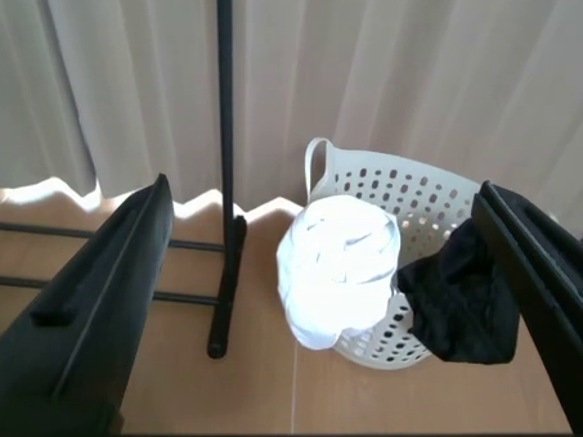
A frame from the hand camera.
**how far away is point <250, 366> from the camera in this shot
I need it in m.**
About 0.897 m.

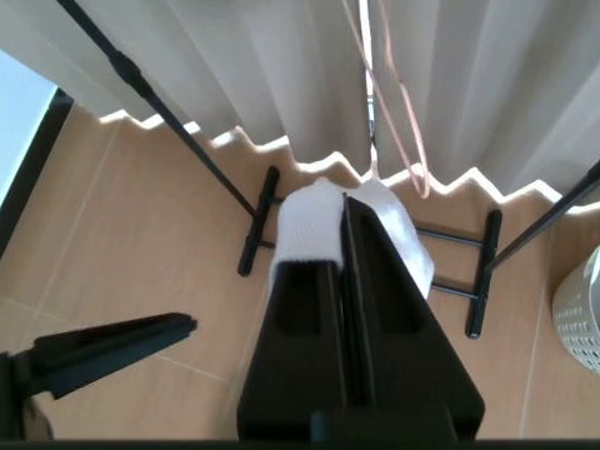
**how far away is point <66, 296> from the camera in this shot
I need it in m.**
About 1.520 m.

